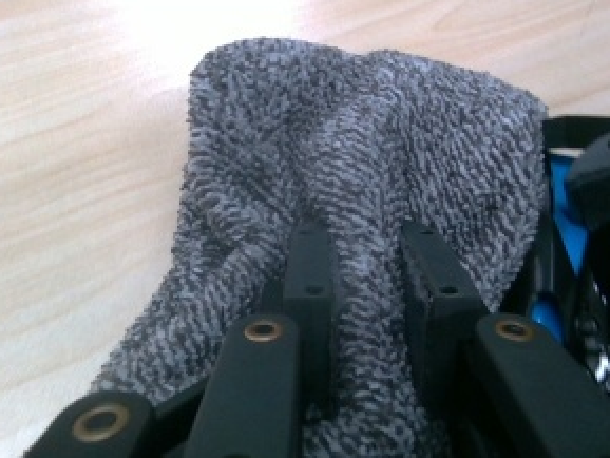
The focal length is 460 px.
Where along the depth axis is point (x=429, y=220), counting from the camera in centimetres? Reply in plain English. -> It's about 9.2 centimeters away.
Where along the depth axis is point (x=380, y=153), counting from the camera in centimetres? Reply in plain English. -> It's about 9.0 centimeters away.
Where along the depth axis is point (x=235, y=98), counting from the camera in centimetres? Reply in plain English. -> It's about 9.4 centimeters away.
Where along the depth axis is point (x=258, y=176), counting from the camera in centimetres? Reply in plain English. -> It's about 9.3 centimeters away.
